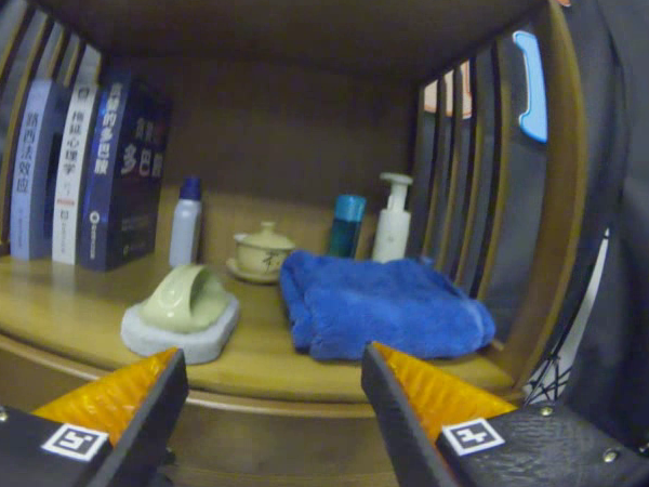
Is the folded blue towel located at (383, 307) nearer than 60 cm to the camera or not?
Yes.
Is the surface at (193, 167) nearer than 20 cm to the camera or not?
No.
Is the teal bottle located at (347, 224) nearer than 100 cm to the camera or not?
Yes.
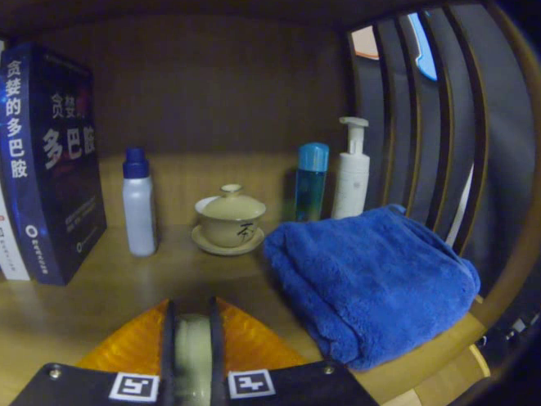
Is the wooden countertop located at (15, 322) nearer than 7 cm to the camera or not?
No.
Is the surface at (27, 233) nearer than 10 cm to the camera or not?
No.
Is the surface at (356, 289) nearer than 20 cm to the camera or not?
Yes.
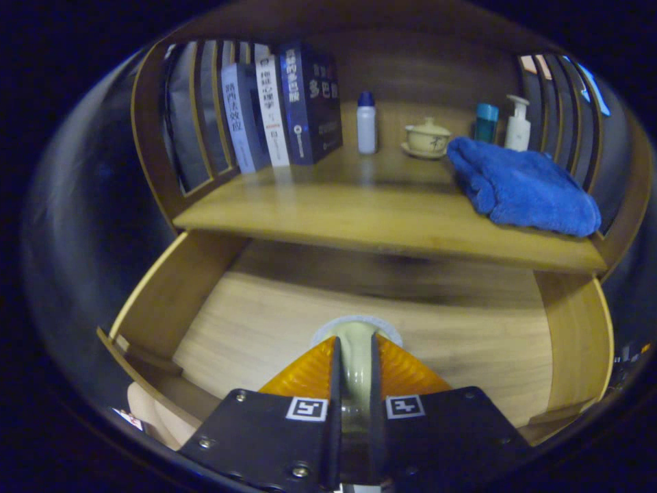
Is the open drawer located at (392, 308) nearer than 50 cm to the camera or not?
Yes.
Is the surface at (477, 329) nearer than 40 cm to the camera or not?
Yes.
Is the surface at (484, 385) nearer than 30 cm to the camera or not?
Yes.
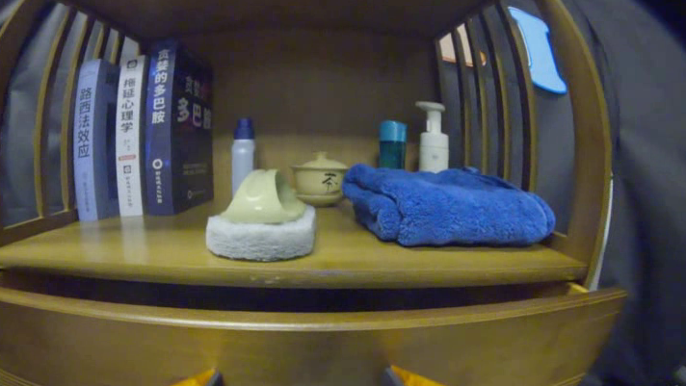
Is the surface at (153, 48) nearer than 71 cm to the camera or not?
Yes.
Is the lidded cup located at (320, 177) nearer than 80 cm to the camera or not?
Yes.
Is the surface at (242, 195) nearer than 40 cm to the camera or not?
Yes.
